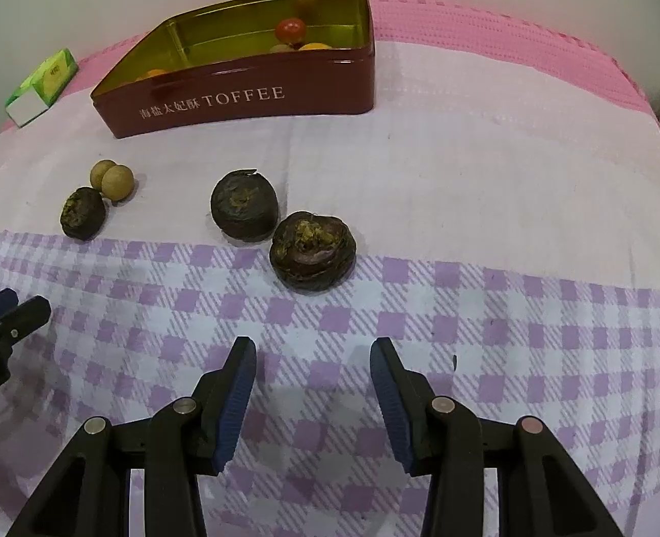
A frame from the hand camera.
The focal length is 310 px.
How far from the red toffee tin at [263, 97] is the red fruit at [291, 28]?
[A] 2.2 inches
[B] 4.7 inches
B
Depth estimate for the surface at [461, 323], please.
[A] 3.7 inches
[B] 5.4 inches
B
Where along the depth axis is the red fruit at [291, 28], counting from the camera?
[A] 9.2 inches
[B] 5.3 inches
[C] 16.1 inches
A
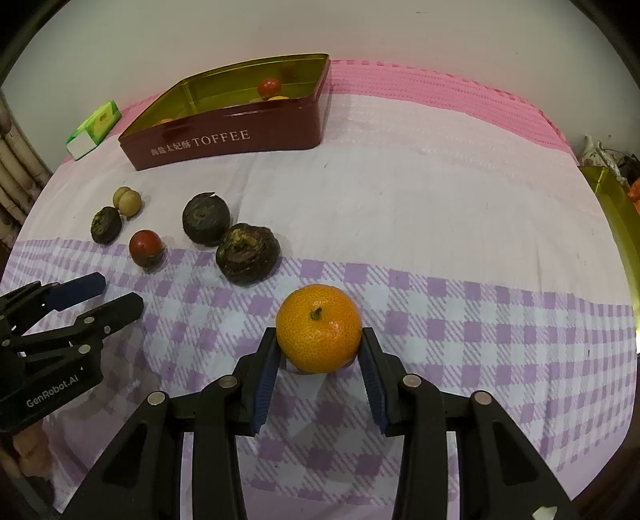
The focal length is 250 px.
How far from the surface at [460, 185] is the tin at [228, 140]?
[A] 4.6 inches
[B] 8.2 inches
B
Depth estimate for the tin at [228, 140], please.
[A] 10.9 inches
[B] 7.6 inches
B
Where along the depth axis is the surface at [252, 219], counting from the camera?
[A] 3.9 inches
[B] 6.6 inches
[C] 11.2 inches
B
